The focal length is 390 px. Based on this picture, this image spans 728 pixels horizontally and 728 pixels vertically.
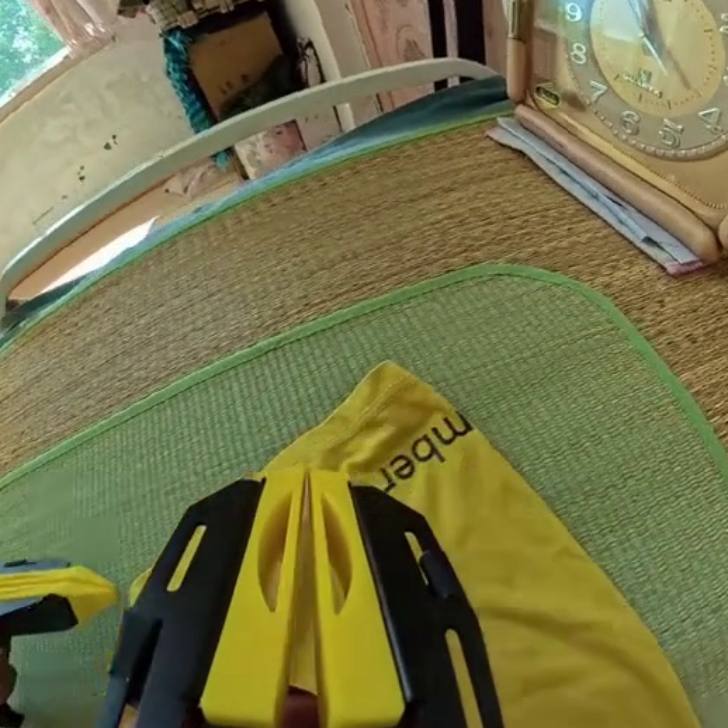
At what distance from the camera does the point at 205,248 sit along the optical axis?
50.3cm

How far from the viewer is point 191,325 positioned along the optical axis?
0.411 m

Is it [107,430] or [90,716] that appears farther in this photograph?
[107,430]

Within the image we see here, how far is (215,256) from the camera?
48.2 cm

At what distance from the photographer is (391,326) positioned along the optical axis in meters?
0.349

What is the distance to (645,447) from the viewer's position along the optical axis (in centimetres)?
24.3

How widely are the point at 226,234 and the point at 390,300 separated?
0.899 ft

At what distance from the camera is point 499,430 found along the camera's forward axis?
0.272 meters

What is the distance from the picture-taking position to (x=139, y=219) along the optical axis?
90.22 inches

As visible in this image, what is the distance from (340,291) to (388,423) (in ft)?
0.530

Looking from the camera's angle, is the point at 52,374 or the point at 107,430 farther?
the point at 52,374

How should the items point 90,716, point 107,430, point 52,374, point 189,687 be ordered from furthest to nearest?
point 52,374 → point 107,430 → point 90,716 → point 189,687

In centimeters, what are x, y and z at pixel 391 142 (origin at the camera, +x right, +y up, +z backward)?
(4.9, 33.6, -57.3)

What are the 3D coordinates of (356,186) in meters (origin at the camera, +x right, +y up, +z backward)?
(-0.004, 0.235, -0.512)

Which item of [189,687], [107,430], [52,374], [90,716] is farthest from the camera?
[52,374]

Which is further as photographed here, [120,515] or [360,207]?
[360,207]

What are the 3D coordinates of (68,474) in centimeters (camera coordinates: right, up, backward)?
(-30.4, -9.6, -32.2)

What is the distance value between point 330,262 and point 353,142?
0.302m

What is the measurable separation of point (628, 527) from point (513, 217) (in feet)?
1.078

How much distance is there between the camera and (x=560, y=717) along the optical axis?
0.146 m

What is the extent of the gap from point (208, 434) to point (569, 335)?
0.313 meters

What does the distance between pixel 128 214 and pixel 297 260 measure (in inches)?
104.81

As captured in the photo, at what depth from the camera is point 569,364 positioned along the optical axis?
0.296m
